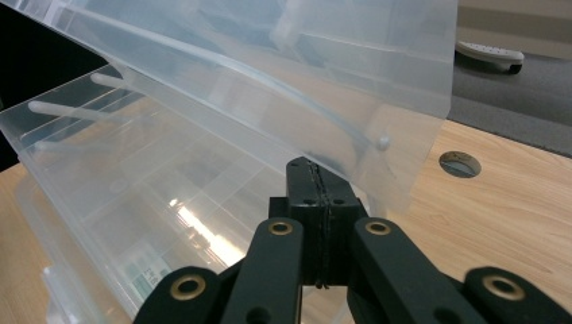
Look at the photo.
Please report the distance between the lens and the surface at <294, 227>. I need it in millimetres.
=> 73 millimetres
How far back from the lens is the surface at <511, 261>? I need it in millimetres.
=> 286 millimetres
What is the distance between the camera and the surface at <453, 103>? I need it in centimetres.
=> 143.6 centimetres
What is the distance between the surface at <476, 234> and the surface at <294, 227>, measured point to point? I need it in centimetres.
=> 31.7 centimetres
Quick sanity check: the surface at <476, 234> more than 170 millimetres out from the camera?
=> yep
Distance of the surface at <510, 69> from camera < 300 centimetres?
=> yep
